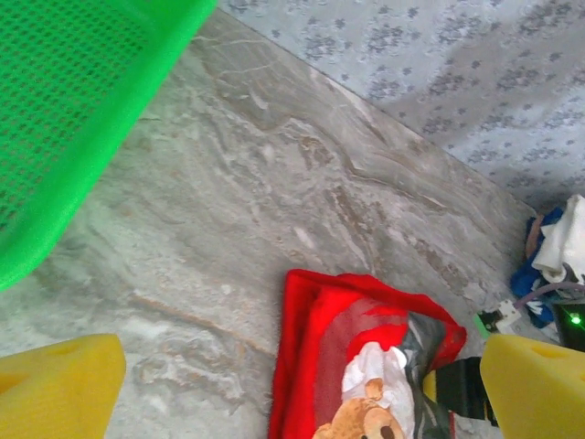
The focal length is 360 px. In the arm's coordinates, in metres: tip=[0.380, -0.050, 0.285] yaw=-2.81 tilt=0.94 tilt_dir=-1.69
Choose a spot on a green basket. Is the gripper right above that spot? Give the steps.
Green basket: at (84, 63)
Going straight down, the gripper lands at: (143, 354)
Gap right in the picture ~ -0.097 m
Gap up in the picture ~ 0.263 m
Picture right, in the arm's axes = (cos(yaw), sin(yaw)) = (cos(-2.81), sin(-2.81)) = (-0.946, -0.326)
Picture up, in the arm's axes = (-sin(yaw), cos(yaw)) = (0.326, -0.946)
Move = gap right * picture right + gap up * picture up = -0.097 * (-0.946, -0.326) + 0.263 * (0.326, -0.946) = (0.177, -0.217) m
Target = tip + move = (0.380, -0.050) + (0.177, -0.217) = (0.557, -0.267) m
Distance to move = sqrt(0.177**2 + (-0.217)**2) = 0.280 m
Lined up (within 0.02 m)? 0.280 >= 0.02, so no
